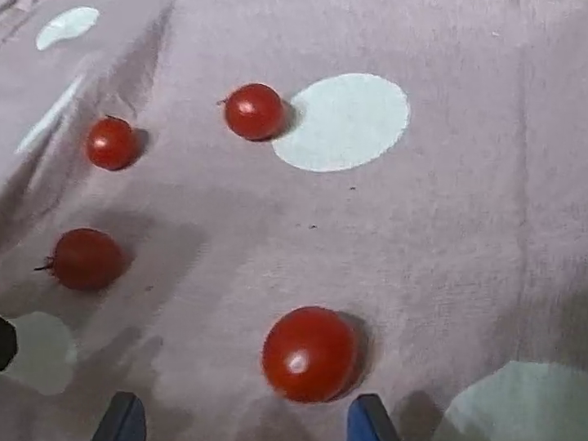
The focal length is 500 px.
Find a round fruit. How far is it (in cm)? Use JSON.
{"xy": [309, 356], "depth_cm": 14.4}
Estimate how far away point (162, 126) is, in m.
0.27
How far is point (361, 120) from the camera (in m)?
0.23
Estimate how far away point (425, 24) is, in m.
0.23
